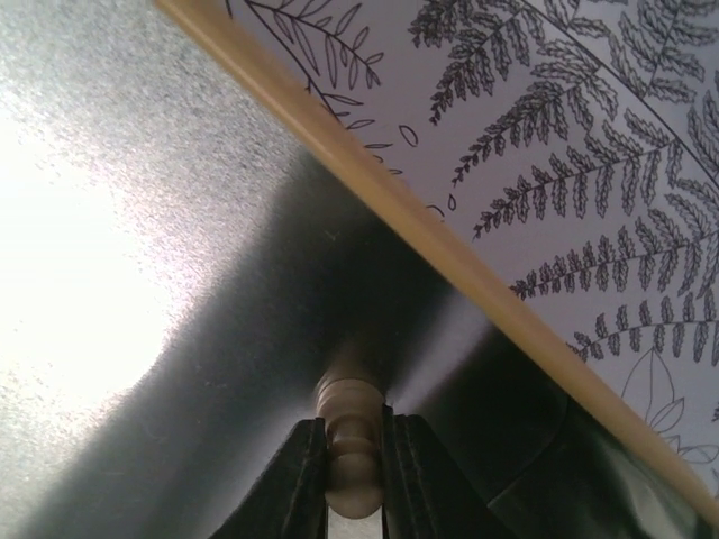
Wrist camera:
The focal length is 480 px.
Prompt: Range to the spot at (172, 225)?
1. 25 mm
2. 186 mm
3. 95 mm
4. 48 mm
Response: 3

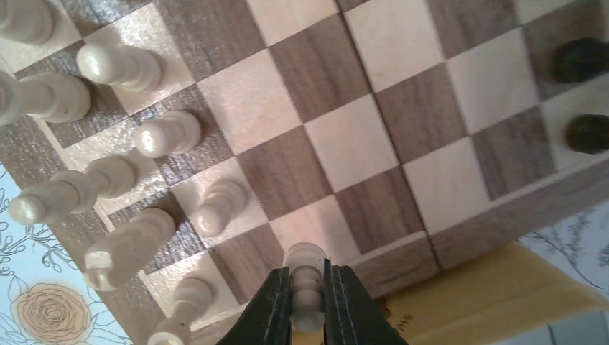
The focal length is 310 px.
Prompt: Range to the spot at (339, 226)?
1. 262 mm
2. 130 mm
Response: 2

